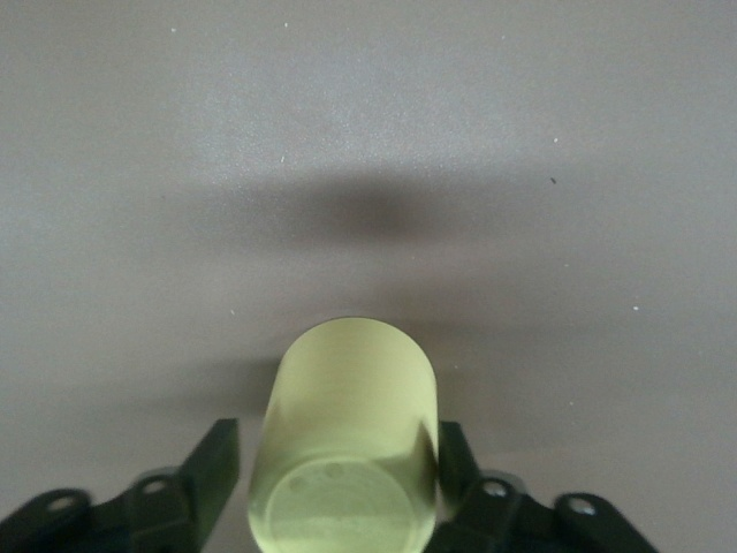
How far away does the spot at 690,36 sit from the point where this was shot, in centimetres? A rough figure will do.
About 17 centimetres.
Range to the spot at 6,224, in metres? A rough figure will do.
About 0.20 metres.
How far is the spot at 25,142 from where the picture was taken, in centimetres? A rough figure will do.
About 19 centimetres.
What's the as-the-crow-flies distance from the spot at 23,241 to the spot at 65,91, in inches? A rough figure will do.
About 3 inches.
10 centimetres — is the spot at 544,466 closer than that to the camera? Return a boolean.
False
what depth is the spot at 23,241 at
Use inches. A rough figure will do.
About 8 inches.
